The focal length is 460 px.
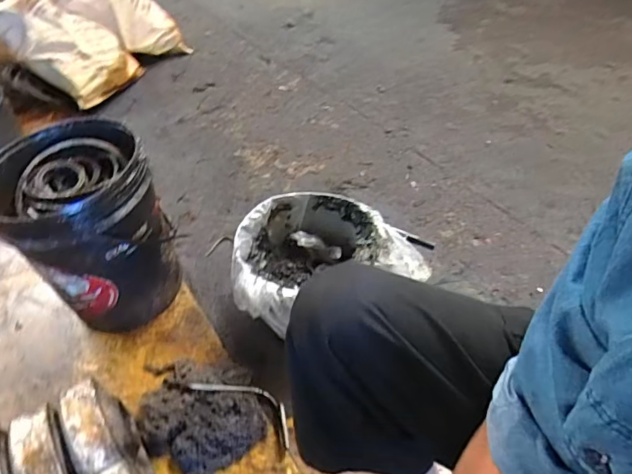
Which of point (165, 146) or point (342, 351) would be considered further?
point (165, 146)

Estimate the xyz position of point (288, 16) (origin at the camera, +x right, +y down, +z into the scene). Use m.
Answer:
(-0.150, -1.173, 2.452)

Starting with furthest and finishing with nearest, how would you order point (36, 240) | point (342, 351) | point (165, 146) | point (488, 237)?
point (165, 146) > point (488, 237) > point (36, 240) > point (342, 351)

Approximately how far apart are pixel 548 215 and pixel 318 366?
1000 mm

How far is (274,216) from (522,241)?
2.070 ft

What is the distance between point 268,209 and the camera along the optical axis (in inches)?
39.62

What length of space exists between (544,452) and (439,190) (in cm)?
98.9

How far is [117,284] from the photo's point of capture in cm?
93.7

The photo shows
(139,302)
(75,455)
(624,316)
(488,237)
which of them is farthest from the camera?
(488,237)

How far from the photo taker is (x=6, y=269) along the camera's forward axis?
45.39 inches

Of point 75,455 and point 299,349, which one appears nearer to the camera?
point 299,349

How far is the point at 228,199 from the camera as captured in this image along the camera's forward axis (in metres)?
1.319

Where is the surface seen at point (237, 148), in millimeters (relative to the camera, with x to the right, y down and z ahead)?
(-262, -292, 1517)

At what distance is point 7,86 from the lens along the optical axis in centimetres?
172.2

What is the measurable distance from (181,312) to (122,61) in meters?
1.332

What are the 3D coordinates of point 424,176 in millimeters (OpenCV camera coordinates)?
(317, -177, 1375)

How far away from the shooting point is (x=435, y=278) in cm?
110.3

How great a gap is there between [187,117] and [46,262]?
99.7 centimetres

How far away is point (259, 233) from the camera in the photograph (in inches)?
39.07

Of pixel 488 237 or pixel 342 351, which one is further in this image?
pixel 488 237

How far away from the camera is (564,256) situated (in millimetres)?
1153

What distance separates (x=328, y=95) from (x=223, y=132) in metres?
0.444

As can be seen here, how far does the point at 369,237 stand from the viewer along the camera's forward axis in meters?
0.954
